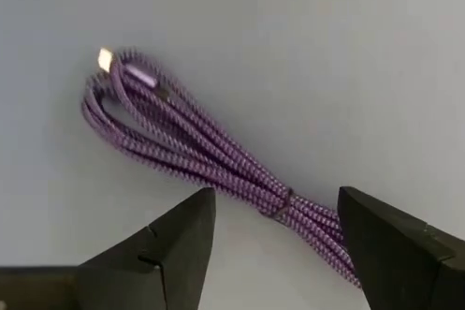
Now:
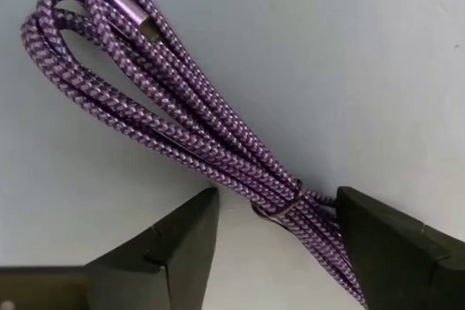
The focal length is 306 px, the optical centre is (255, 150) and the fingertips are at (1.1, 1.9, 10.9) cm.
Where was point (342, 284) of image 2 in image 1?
[341, 274]
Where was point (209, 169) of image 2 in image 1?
[213, 186]
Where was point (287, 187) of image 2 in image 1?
[277, 196]
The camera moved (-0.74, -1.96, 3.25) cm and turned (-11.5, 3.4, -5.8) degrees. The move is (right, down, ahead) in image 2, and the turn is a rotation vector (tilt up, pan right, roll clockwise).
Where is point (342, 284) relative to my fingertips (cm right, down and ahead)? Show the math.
In image 1: (341, 274)
Lens distortion: small
Corrected for the turn = (341, 274) rotated by (11.5, -3.4, 5.8) degrees = (308, 212)
Disparity in y = 212 - 284 = -72 px
Pixels from centre = 212 - 150 = 62 px
Depth = (focal length * move down - pixels from centre * move ahead) / disparity = (306 * (-1.96) - 62 * 3.25) / (-72) = (-599.76 - 201.5) / (-72) = -801.26 / (-72) = 11.1 cm
Right of the camera = (x - centre x) * depth / focal length = (342 - 255) * 11.1 / 306 = 3.2 cm
Down from the camera = (y - centre y) * depth / focal length = (284 - 150) * 11.1 / 306 = 4.9 cm
Offset = (right, down, depth) - fingertips = (3.2, 4.9, 11.1) - (1.1, 1.9, 10.9) = (2.1, 3.0, 0.2) cm
Would the fingertips close on that exact spot? no
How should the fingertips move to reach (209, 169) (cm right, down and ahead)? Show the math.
In image 1: (213, 186)
Lens distortion: small
Corrected for the turn = (213, 186) rotated by (11.5, -3.4, 5.8) degrees = (194, 119)
Disparity in y = 119 - 169 = -50 px
Pixels from centre = 119 - 150 = -31 px
Depth = (focal length * move down - pixels from centre * move ahead) / disparity = (306 * (-1.96) - (-31) * 3.25) / (-50) = (-599.76 - (-100.75)) / (-50) = -499.01 / (-50) = 10.0 cm
Right of the camera = (x - centre x) * depth / focal length = (209 - 255) * 10.0 / 306 = -1.5 cm
Down from the camera = (y - centre y) * depth / focal length = (169 - 150) * 10.0 / 306 = 0.6 cm
Offset = (right, down, depth) - fingertips = (-1.5, 0.6, 10.0) - (1.1, 1.9, 10.9) = (-2.6, -1.3, -0.9) cm
Would the fingertips close on that exact spot? maybe
